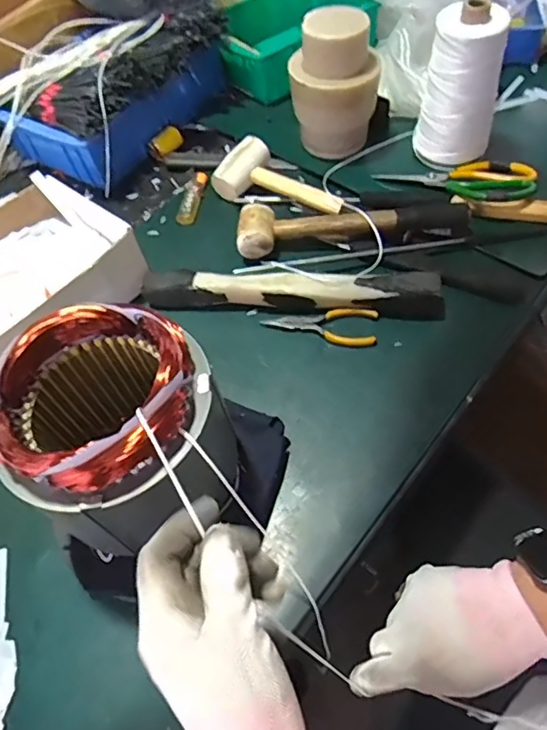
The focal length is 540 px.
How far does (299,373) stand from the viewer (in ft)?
1.798

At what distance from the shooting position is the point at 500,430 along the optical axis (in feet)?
3.140

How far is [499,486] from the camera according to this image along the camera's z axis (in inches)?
28.83

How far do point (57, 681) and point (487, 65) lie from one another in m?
0.720

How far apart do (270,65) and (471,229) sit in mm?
396

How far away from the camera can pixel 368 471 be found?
48.5 cm

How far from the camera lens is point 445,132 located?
26.52 inches

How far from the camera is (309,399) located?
53.3 cm

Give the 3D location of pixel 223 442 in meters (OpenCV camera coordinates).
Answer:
(-0.041, 0.064, 0.445)

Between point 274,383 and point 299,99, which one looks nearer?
point 274,383

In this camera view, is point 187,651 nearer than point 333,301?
Yes

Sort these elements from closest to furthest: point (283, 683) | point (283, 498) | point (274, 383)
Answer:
point (283, 683) < point (283, 498) < point (274, 383)

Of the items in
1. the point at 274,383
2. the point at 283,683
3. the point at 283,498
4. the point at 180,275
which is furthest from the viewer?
the point at 180,275

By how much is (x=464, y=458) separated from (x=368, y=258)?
320 mm

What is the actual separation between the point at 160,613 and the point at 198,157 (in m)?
0.632

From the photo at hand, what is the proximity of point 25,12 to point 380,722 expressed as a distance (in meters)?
1.025

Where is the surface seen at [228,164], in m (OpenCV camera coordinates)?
(-0.057, -0.257, 0.701)

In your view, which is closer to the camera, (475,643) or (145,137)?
(475,643)

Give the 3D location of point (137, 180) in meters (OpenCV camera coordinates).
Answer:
(-0.191, -0.260, 0.774)

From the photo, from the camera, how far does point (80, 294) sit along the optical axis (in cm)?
56.9

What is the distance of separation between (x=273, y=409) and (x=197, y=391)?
163 mm

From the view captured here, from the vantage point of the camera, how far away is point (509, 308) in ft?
1.869

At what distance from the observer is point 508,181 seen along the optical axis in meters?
0.646
